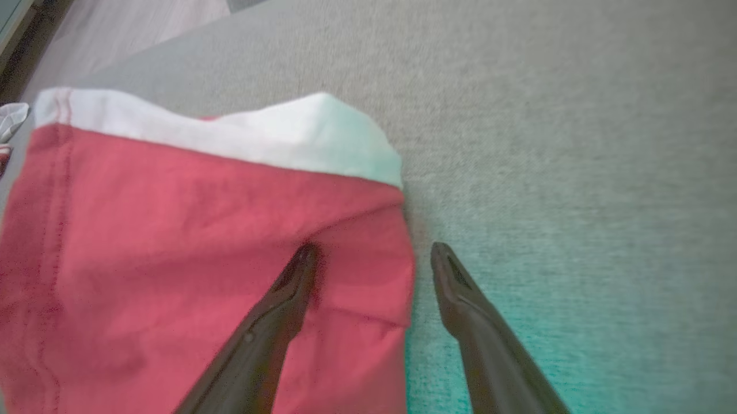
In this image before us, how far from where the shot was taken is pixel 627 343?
90 mm

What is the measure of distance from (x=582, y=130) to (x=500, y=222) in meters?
0.052

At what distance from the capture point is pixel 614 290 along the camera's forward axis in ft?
0.311

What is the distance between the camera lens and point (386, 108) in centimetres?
14.6

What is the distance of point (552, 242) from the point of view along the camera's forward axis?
0.104 metres

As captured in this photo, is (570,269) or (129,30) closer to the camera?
(570,269)

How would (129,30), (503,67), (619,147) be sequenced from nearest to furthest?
(619,147)
(503,67)
(129,30)

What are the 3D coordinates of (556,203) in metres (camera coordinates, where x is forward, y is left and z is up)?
(0.108, -0.072, 0.010)

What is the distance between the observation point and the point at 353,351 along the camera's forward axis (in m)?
0.095

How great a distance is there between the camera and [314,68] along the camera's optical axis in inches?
6.90

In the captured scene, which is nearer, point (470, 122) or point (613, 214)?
point (613, 214)

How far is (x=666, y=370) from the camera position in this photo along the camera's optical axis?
8.5cm

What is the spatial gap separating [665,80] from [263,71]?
0.216 meters

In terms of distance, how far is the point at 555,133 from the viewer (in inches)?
4.59

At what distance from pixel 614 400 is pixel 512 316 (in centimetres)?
3.8

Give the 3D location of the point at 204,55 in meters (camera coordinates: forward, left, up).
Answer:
(0.231, 0.136, 0.145)

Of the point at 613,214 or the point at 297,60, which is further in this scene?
the point at 297,60

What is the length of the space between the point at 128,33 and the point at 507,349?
171.5 cm

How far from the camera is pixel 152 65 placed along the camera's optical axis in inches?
10.26

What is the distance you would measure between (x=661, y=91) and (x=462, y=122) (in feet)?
0.263

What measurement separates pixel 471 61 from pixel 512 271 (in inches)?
4.19

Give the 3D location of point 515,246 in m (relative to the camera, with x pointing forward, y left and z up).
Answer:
(0.108, -0.056, -0.006)

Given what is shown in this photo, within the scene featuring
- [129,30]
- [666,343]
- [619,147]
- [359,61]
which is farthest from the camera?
[129,30]
